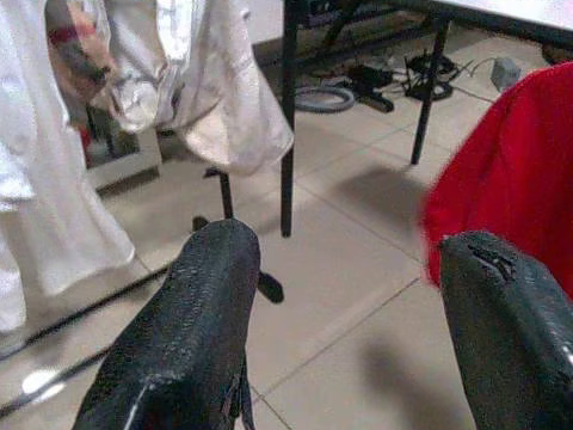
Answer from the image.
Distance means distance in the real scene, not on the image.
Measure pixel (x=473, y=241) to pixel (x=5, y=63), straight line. 0.765 meters.
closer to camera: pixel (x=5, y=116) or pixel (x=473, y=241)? Pixel (x=473, y=241).
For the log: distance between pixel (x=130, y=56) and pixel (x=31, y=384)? 0.673 meters.
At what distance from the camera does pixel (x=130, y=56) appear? 0.858 meters.
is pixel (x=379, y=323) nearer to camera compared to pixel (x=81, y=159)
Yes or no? No.
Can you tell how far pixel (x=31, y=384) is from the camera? 0.991 meters.
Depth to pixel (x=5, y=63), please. 0.685 meters.
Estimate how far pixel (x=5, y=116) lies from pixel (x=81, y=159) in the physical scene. 0.119 meters.
